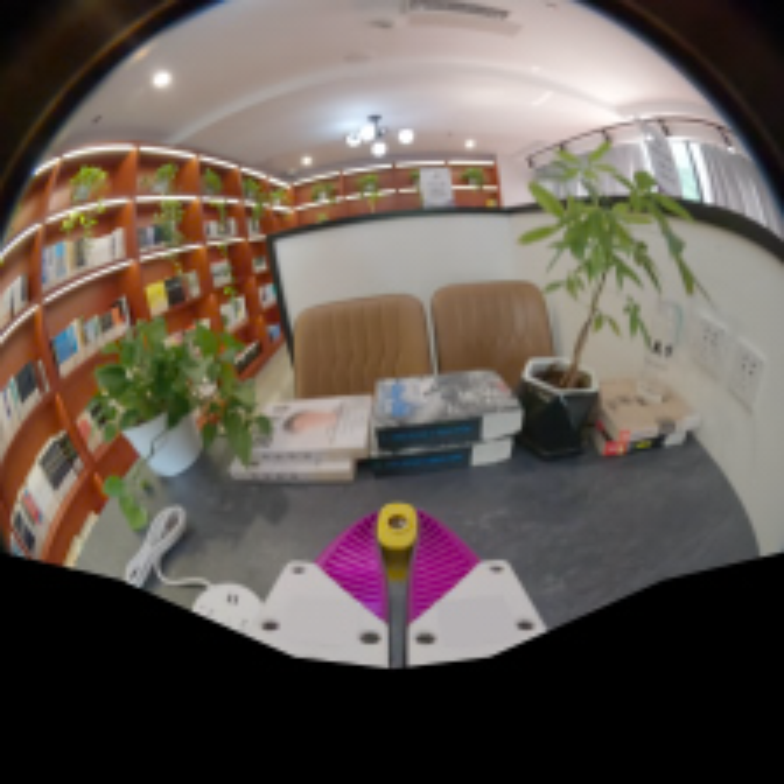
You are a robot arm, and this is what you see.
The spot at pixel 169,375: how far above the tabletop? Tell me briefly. The spot at pixel 169,375 is 0.192 meters above the tabletop.
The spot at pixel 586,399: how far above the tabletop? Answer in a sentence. Relative to the tabletop, the height of the spot at pixel 586,399 is 0.100 meters.
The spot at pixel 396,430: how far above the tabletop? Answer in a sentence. Measured up from the tabletop, the spot at pixel 396,430 is at 0.078 meters.
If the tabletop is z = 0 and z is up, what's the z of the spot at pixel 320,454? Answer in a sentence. Measured up from the tabletop, the spot at pixel 320,454 is at 0.040 meters.
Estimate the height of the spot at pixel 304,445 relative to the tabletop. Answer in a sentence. Measured up from the tabletop, the spot at pixel 304,445 is at 0.050 meters.
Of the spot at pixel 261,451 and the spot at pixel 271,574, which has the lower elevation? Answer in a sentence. Of the spot at pixel 261,451 and the spot at pixel 271,574, the spot at pixel 271,574 is lower.
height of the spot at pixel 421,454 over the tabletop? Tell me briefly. The spot at pixel 421,454 is 0.033 meters above the tabletop.
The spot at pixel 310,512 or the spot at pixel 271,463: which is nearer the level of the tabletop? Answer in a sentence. Of the spot at pixel 310,512 and the spot at pixel 271,463, the spot at pixel 310,512 is lower.
